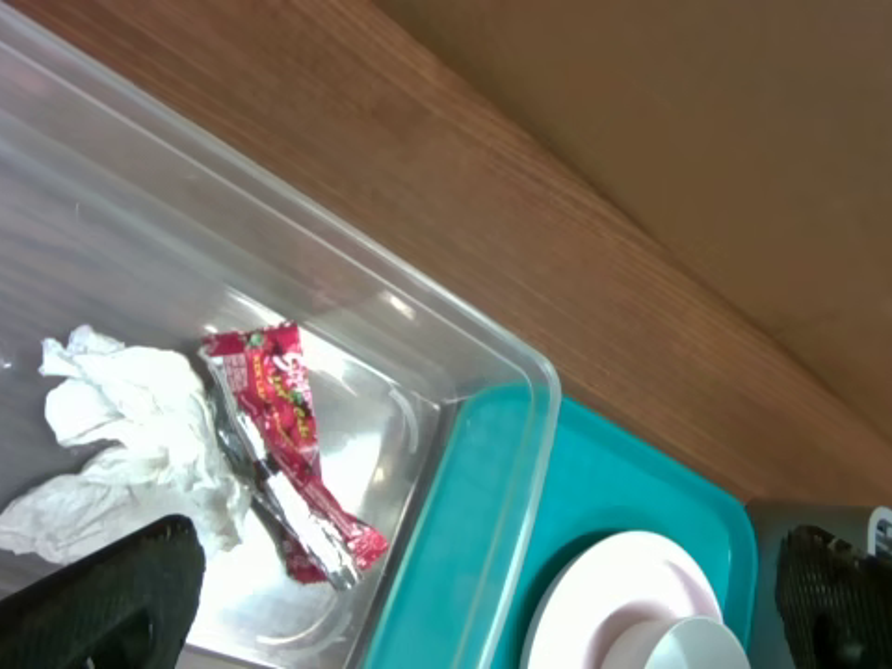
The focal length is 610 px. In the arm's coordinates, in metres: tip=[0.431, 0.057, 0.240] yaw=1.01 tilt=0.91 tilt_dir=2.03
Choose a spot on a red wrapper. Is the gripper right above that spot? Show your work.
Red wrapper: at (261, 355)
Going straight down, the gripper lands at: (212, 520)
Error right in the picture ≈ 0.010 m
Error up in the picture ≈ 0.077 m
Picture right, in the arm's axes = (cos(yaw), sin(yaw)) = (cos(1.01), sin(1.01)) = (0.532, 0.847)
Picture up, in the arm's axes = (-sin(yaw), cos(yaw)) = (-0.847, 0.532)
Move = error right × picture right + error up × picture up = 0.010 × (0.532, 0.847) + 0.077 × (-0.847, 0.532) = (-0.060, 0.049) m
New position = tip + move = (0.431, 0.057) + (-0.060, 0.049) = (0.371, 0.106) m
Length of the move = √((-0.060)² + 0.049²) = 0.077 m
Lined up (within 0.02 m)? 0.077 ≥ 0.02, so no
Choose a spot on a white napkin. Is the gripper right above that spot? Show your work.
White napkin: at (129, 396)
Going straight down, the gripper lands at: (212, 520)
Error right in the picture ≈ -0.042 m
Error up in the picture ≈ 0.053 m
Picture right, in the arm's axes = (cos(yaw), sin(yaw)) = (cos(1.01), sin(1.01)) = (0.532, 0.847)
Picture up, in the arm's axes = (-sin(yaw), cos(yaw)) = (-0.847, 0.532)
Move = error right × picture right + error up × picture up = -0.042 × (0.532, 0.847) + 0.053 × (-0.847, 0.532) = (-0.067, -0.007) m
New position = tip + move = (0.431, 0.057) + (-0.067, -0.007) = (0.364, 0.050) m
Length of the move = √((-0.067)² + (-0.007)²) = 0.067 m
Lined up (within 0.02 m)? 0.067 ≥ 0.02, so no
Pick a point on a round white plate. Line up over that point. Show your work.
Round white plate: at (632, 582)
Going straight down, the gripper lands at: (212, 520)
Error right in the picture ≈ 0.281 m
Error up in the picture ≈ -0.042 m
Picture right, in the arm's axes = (cos(yaw), sin(yaw)) = (cos(1.01), sin(1.01)) = (0.532, 0.847)
Picture up, in the arm's axes = (-sin(yaw), cos(yaw)) = (-0.847, 0.532)
Move = error right × picture right + error up × picture up = 0.281 × (0.532, 0.847) + (-0.042) × (-0.847, 0.532) = (0.185, 0.216) m
New position = tip + move = (0.431, 0.057) + (0.185, 0.216) = (0.616, 0.273) m
Length of the move = √(0.185² + 0.216²) = 0.284 m
Lined up to begin with (within 0.02 m)? 0.284 ≥ 0.02, so no
